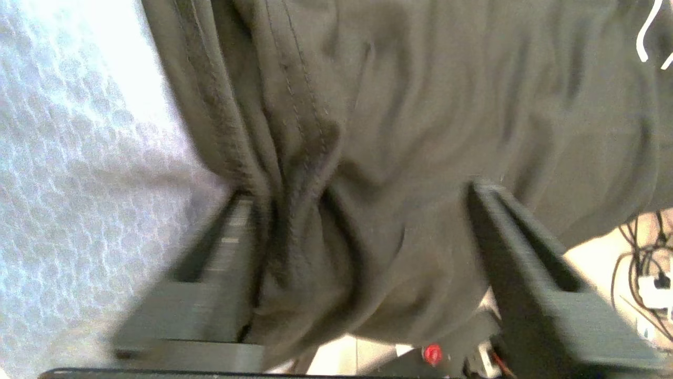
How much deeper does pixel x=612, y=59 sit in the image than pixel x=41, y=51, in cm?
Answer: 11.5
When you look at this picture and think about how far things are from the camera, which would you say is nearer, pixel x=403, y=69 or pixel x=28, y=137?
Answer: pixel x=28, y=137
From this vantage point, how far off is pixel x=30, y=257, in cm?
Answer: 12.7
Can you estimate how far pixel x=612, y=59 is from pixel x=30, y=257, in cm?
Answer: 34.3
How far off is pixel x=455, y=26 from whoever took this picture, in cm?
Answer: 17.5
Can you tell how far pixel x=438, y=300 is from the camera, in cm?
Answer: 17.9
